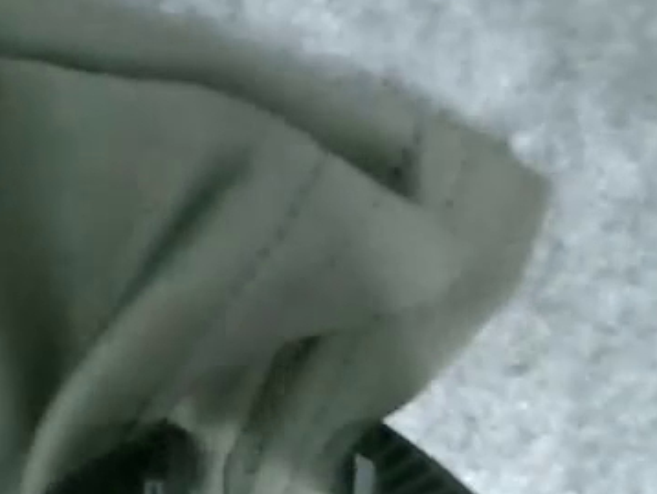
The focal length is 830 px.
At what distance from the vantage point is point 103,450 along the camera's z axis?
107 millimetres

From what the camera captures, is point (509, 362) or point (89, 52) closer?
point (89, 52)

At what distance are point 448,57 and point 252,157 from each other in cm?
2.6

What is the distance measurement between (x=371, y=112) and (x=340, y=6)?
0.040 feet

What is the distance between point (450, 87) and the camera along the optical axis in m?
0.10

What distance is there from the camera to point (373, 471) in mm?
112

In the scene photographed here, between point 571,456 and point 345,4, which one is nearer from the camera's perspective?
point 345,4

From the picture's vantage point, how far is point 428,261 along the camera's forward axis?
0.10 meters

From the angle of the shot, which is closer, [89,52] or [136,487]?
[89,52]

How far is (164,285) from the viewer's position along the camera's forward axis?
97 millimetres

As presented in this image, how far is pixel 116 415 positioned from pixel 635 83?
75mm

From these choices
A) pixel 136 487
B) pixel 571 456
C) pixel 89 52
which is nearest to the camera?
pixel 89 52

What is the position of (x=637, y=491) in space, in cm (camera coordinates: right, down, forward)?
(4.9, 3.9, 13.6)

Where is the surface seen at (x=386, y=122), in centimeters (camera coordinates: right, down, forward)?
(0.6, -1.4, 9.7)

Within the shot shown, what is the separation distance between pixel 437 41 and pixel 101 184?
0.136ft

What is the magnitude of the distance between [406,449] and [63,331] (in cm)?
4.9

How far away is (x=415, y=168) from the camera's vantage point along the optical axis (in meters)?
0.10

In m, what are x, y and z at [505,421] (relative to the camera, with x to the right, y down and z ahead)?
(0.026, 0.026, 0.126)

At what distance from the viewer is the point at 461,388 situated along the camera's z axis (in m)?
0.12

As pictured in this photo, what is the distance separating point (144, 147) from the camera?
0.297 ft

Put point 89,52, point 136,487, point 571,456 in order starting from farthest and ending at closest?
point 571,456
point 136,487
point 89,52

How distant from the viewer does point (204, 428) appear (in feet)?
0.36
